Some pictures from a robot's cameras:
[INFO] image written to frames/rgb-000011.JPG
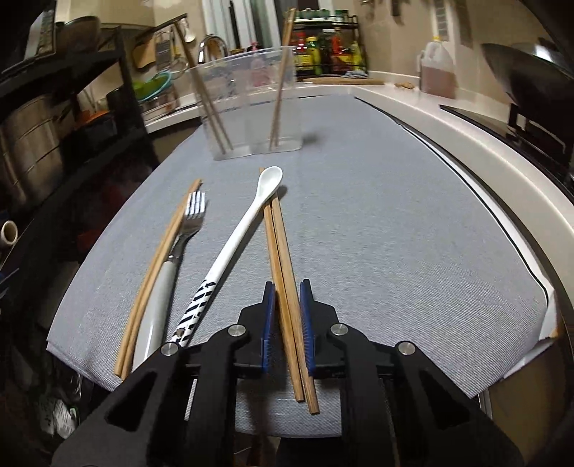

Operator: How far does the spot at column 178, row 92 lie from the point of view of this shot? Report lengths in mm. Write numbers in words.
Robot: one thousand forty-seven millimetres
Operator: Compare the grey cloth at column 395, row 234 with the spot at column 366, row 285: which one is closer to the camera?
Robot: the spot at column 366, row 285
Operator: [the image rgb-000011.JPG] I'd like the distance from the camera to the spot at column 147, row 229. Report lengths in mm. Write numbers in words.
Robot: two hundred six millimetres
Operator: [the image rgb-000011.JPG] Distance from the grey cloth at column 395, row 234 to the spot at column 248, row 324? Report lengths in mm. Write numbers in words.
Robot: one hundred twenty-eight millimetres
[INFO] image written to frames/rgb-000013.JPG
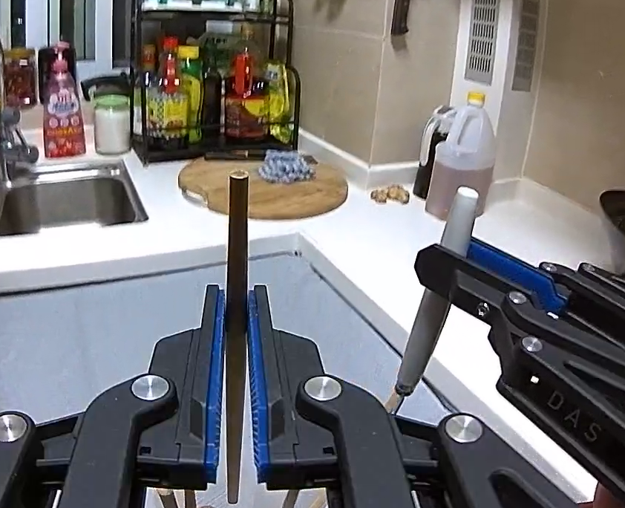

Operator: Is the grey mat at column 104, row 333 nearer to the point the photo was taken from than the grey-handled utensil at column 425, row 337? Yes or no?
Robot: no
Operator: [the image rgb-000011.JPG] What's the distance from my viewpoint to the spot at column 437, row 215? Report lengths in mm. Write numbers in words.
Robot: one hundred sixty-three millimetres
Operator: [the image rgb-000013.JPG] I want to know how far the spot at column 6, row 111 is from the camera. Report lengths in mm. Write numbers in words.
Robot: seven hundred eighty-one millimetres
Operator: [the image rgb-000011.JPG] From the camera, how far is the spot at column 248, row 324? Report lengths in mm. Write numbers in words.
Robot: eighty-four millimetres
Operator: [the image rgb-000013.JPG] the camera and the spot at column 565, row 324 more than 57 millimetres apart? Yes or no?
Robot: yes
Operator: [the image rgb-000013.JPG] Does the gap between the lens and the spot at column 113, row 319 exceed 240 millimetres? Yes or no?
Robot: yes
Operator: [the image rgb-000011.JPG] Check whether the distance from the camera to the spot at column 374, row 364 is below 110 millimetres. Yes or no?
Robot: yes
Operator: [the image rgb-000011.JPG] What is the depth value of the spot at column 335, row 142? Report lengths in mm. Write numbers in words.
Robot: three hundred five millimetres
